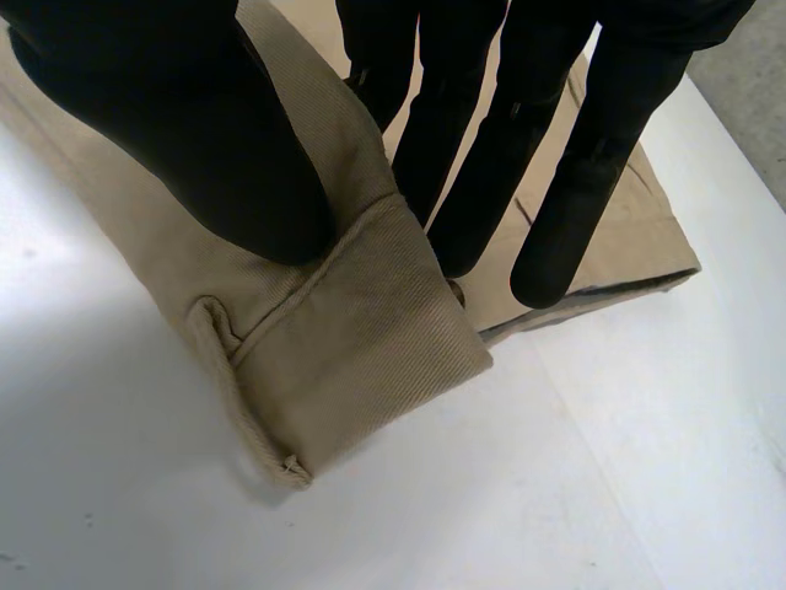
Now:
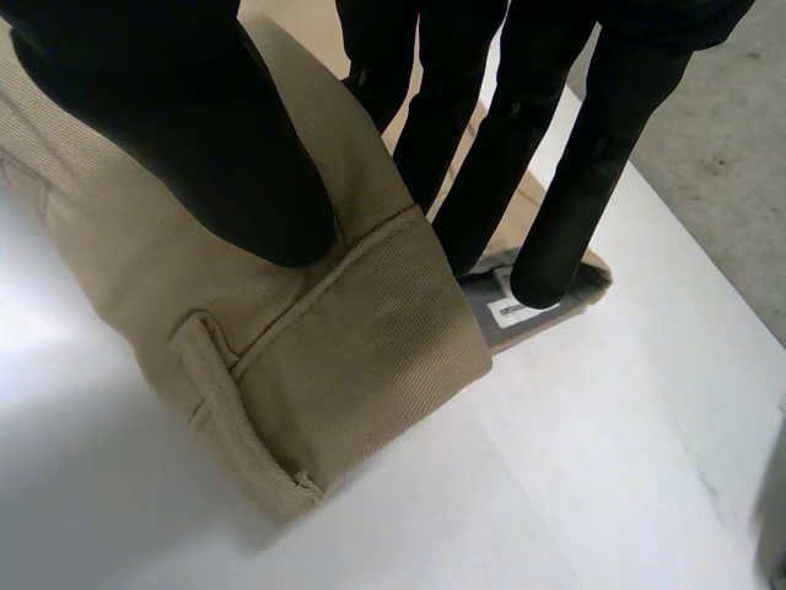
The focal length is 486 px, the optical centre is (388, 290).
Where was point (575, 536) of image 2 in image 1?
[640, 504]
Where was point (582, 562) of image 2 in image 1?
[646, 530]
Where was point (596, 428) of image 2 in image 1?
[669, 401]
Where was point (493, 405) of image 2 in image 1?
[567, 364]
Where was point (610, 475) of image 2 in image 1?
[681, 449]
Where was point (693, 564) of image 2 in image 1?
[760, 550]
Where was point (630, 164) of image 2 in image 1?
[725, 130]
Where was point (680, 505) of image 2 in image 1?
[751, 490]
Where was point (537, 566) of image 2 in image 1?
[601, 527]
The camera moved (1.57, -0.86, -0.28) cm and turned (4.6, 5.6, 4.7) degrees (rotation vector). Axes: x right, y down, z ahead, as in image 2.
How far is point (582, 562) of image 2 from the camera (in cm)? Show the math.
Same point in image 1: (646, 530)
Lens distortion: small
Corrected for the turn = (646, 530) rotated by (-4.6, -5.6, -4.7) degrees = (617, 547)
Parallax in x = 617 - 582 = 35 px
Pixels from centre = 617 - 388 = 229 px
Depth = (focal length × move right - pixels from centre × move ahead) / parallax = (486 × 1.57 - 229 × (-0.28)) / 35 = (763.02 - (-64.12)) / 35 = 827.14 / 35 = 23.6 cm
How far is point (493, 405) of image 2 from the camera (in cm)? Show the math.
Same point in image 1: (567, 364)
Lens distortion: small
Corrected for the turn = (567, 364) rotated by (-4.6, -5.6, -4.7) degrees = (524, 389)
Parallax in x = 524 - 493 = 31 px
Pixels from centre = 524 - 388 = 136 px
Depth = (focal length × move right - pixels from centre × move ahead) / parallax = (486 × 1.57 - 136 × (-0.28)) / 31 = (763.02 - (-38.08)) / 31 = 801.1 / 31 = 25.8 cm
